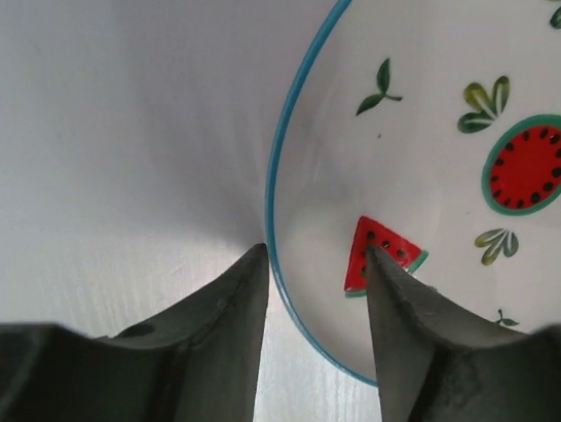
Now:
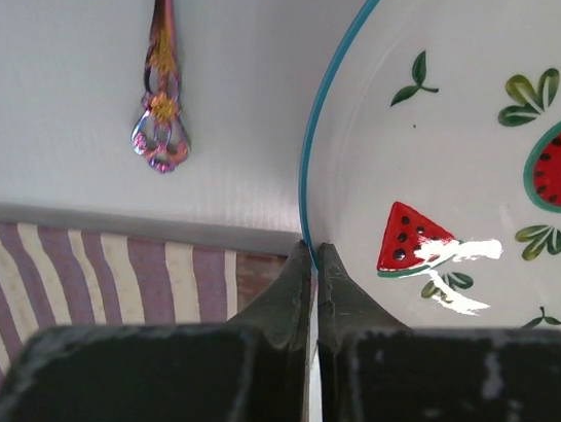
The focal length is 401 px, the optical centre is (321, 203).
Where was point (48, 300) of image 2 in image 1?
out of view
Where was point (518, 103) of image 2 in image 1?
moved
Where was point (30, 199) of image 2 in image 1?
out of view
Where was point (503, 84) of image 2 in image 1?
moved
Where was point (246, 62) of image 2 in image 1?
out of view
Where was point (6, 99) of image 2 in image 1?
out of view
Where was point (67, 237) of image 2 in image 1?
out of view
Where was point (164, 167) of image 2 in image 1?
out of view
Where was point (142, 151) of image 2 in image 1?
out of view
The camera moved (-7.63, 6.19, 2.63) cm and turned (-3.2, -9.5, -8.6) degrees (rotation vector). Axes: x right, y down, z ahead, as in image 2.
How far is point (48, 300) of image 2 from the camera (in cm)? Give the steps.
In image 1: out of view, so can't triangulate
Depth ≈ 18.6 cm
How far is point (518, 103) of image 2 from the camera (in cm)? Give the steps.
In image 1: it moved, so can't triangulate
Depth ≈ 13.5 cm
